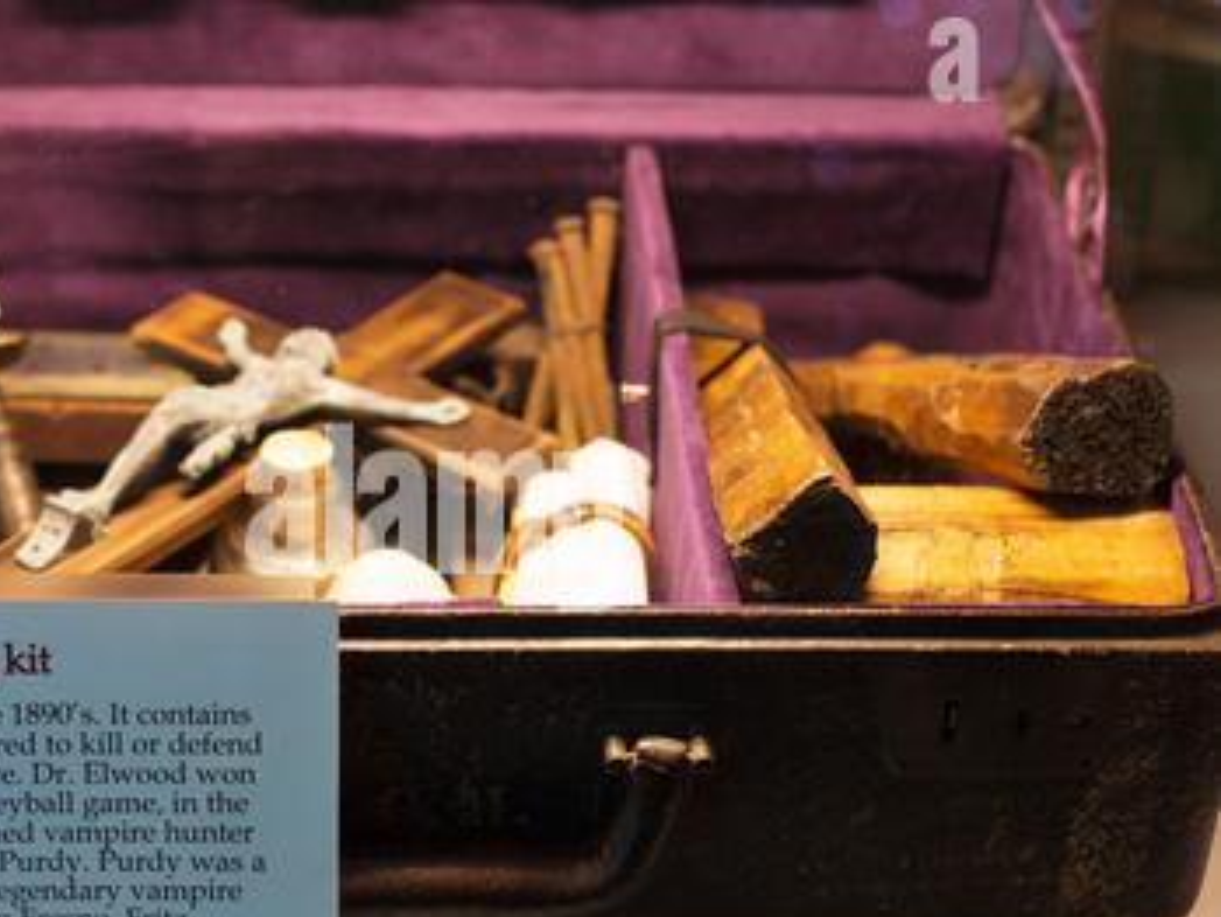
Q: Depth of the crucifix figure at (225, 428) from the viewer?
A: 102.7 centimetres.
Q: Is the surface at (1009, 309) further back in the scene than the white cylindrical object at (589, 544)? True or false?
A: True.
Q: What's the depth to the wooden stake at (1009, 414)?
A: 96.7 centimetres.
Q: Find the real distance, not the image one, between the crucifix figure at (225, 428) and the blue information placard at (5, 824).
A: 18.3 centimetres.
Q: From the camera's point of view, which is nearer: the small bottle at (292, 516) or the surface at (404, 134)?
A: The small bottle at (292, 516).
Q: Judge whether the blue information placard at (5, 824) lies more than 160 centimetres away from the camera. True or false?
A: False.
